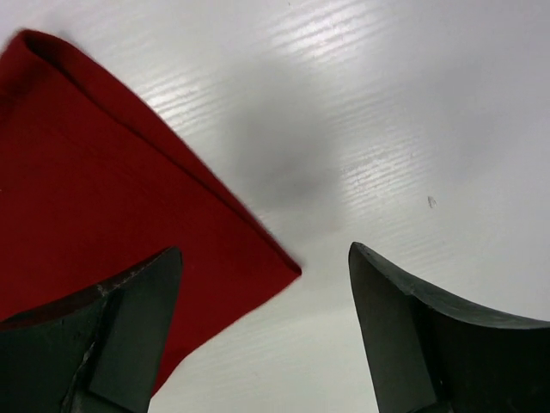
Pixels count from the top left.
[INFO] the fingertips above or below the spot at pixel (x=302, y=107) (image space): below
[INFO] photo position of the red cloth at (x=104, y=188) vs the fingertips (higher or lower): higher
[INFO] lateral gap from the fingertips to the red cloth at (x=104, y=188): 8.7 cm to the left
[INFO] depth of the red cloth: 18.1 cm
